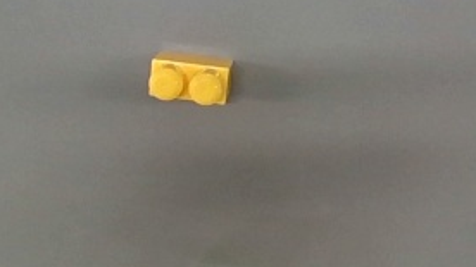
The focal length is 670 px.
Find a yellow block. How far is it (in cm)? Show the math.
Location: (180, 76)
Edges: (150, 73), (228, 83)
Size in pixels = sqrt((228 - 150)**2 + (83 - 73)**2) = 79 px
Real size ~ 6.3 cm
Depth = focal length * real size / size in pixels = 670 * 6.3 / 79 = 53.4 cm
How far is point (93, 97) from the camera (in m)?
0.578
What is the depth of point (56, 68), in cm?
57.3
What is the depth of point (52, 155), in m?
0.587
